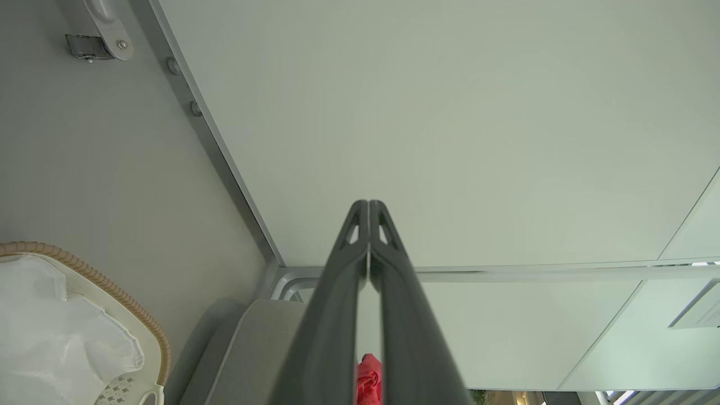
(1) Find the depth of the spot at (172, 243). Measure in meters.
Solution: 0.587
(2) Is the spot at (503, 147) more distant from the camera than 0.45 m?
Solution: yes
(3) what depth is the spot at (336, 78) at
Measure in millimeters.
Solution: 542
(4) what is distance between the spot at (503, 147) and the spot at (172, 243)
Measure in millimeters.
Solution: 747
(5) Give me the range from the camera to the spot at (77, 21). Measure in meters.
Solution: 0.413
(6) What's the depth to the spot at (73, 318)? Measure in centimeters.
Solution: 32.7
